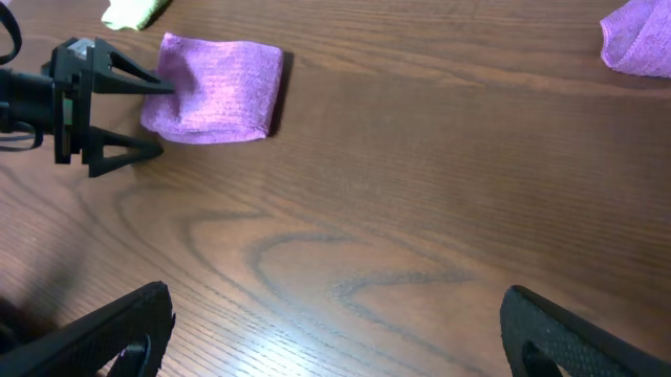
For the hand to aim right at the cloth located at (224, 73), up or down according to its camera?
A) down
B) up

B)

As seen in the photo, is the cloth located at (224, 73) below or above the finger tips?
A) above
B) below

A)

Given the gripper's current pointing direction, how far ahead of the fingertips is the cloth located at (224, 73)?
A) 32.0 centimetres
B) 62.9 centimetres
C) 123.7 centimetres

A)

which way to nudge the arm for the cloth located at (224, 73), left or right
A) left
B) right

A)

